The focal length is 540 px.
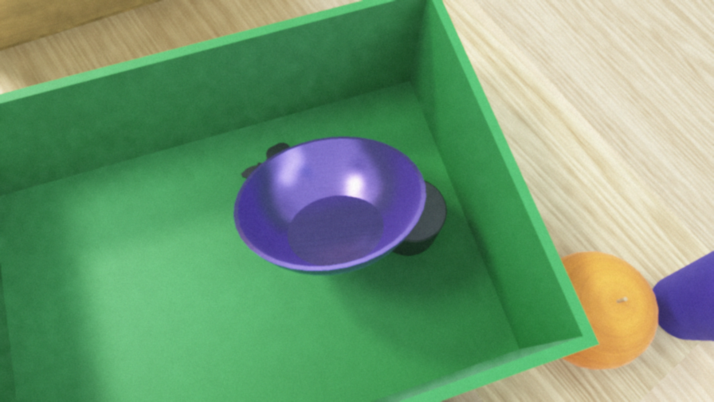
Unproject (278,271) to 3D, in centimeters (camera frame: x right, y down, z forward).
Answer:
(-6.2, 5.6, 42.8)

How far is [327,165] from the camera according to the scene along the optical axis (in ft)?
1.362

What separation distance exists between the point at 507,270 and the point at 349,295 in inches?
4.80

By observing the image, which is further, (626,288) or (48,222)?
(48,222)

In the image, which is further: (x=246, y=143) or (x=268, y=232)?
(x=246, y=143)

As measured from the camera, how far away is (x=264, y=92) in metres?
0.428

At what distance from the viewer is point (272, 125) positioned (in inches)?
18.48

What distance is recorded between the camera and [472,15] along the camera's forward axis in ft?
1.689

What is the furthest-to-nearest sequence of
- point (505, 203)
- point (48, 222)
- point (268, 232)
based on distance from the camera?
point (48, 222) → point (268, 232) → point (505, 203)

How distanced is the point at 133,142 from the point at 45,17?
0.412 ft

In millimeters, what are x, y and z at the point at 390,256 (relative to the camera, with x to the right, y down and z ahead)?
(27, 45, 434)

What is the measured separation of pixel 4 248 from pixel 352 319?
0.931 ft

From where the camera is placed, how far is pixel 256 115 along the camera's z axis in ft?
1.497

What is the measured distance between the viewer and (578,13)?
1.531 metres

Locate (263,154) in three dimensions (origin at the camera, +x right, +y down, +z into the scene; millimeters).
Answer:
(-80, -40, 461)

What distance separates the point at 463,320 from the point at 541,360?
0.123 meters

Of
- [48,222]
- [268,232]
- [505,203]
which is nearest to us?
[505,203]

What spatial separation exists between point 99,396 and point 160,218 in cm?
14.0

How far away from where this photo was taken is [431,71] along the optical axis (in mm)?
420

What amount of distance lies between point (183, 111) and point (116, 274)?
0.457ft

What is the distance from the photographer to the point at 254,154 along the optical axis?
46.0cm

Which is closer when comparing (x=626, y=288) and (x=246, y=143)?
(x=626, y=288)

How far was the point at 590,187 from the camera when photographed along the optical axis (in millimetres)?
460
